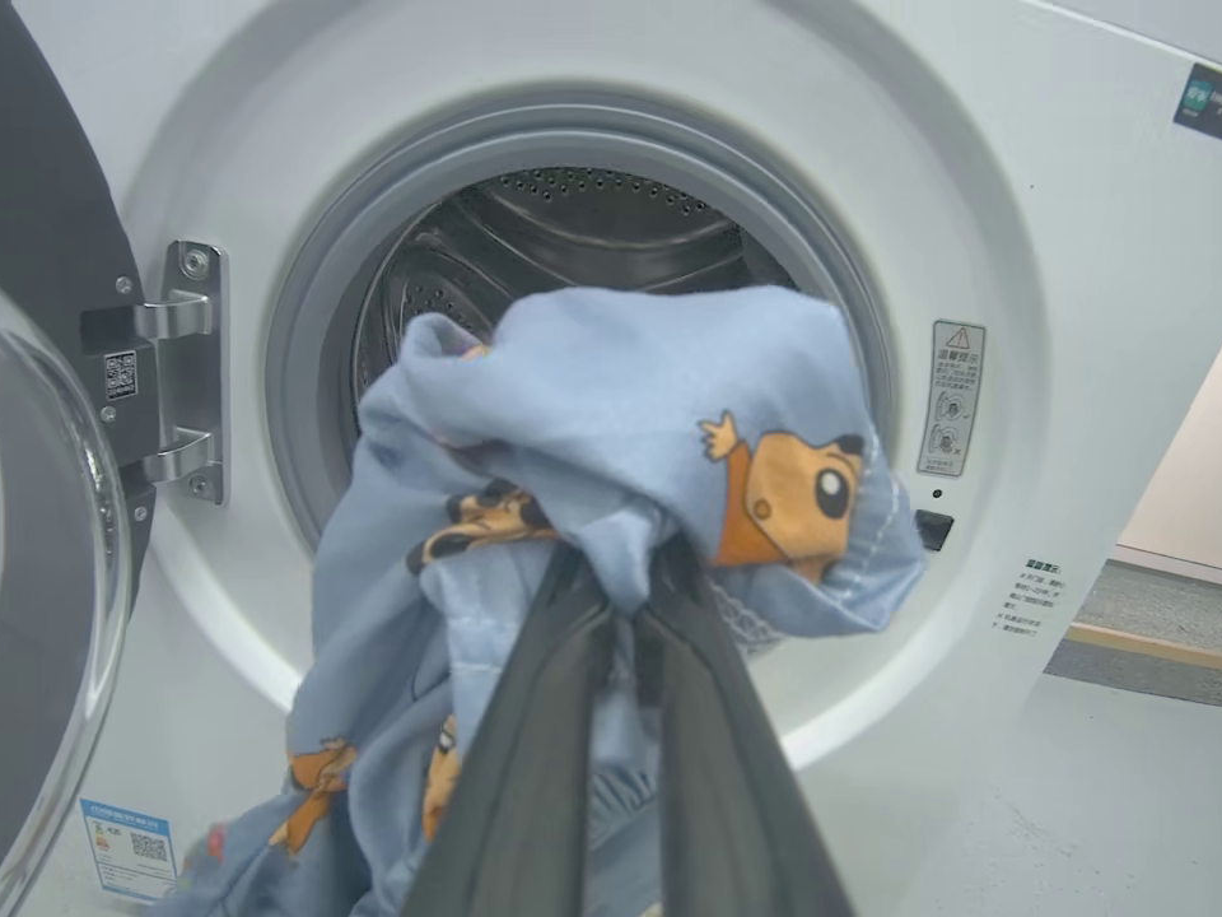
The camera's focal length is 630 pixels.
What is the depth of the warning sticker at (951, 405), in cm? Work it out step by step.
True span ~ 8.2 cm
Endpoints: (944, 475), (961, 323)
Apparent span = sqrt((961 - 944)**2 + (475 - 323)**2) = 153 px
Distance from the camera = focal length * true span / apparent span = 630 * 8.2 / 153 = 33.8 cm
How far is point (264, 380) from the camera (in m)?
0.32
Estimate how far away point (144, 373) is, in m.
0.28
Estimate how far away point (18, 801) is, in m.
0.20
